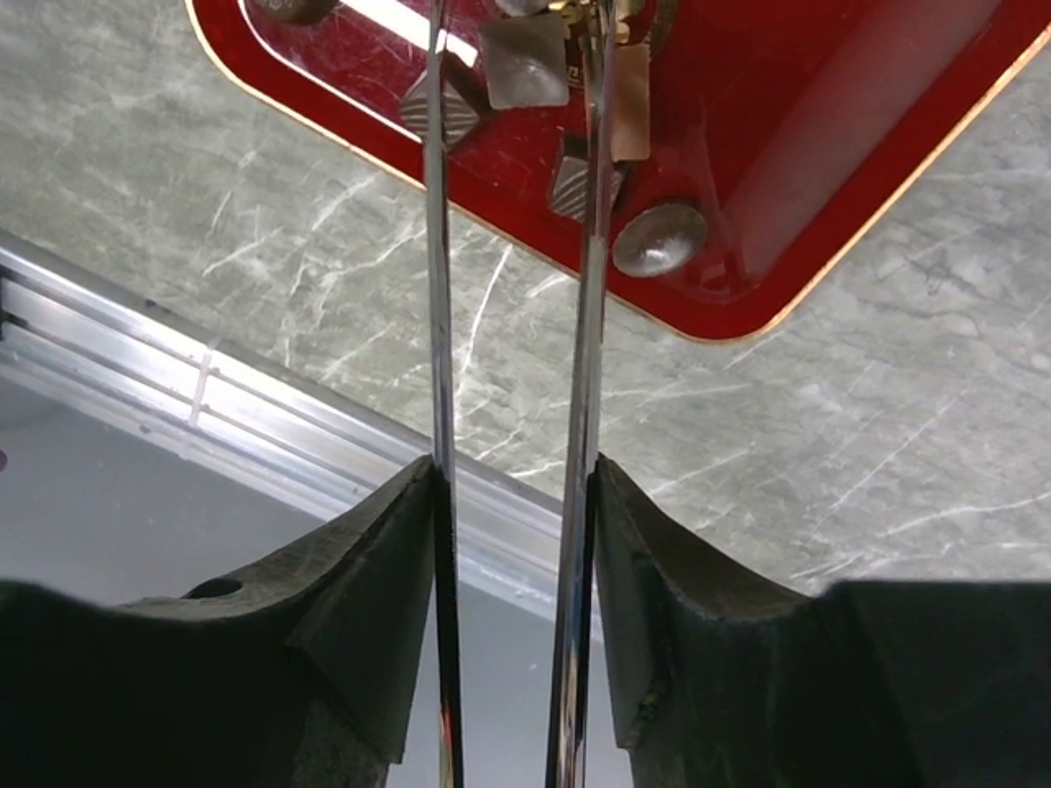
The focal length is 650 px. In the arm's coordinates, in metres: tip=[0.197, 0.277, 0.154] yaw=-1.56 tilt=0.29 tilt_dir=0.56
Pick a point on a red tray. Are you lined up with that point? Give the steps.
Red tray: pixel (800, 114)
Going straight down, the gripper lands at: (577, 247)
Gap right in the picture: about 0.076 m
Gap up in the picture: about 0.048 m
Picture right, in the arm's axes = (cos(yaw), sin(yaw)) = (cos(-1.56), sin(-1.56)) = (0.011, -1.000)
Picture up, in the arm's axes = (-sin(yaw), cos(yaw)) = (1.000, 0.011)
Move = gap right * picture right + gap up * picture up = 0.076 * (0.011, -1.000) + 0.048 * (1.000, 0.011) = (0.049, -0.075) m
Goal = tip + move = (0.197, 0.277) + (0.049, -0.075) = (0.246, 0.202) m
Distance to move = sqrt(0.049^2 + (-0.075)^2) = 0.090 m
Lined up (within 0.02 m)? 0.090 >= 0.02, so no
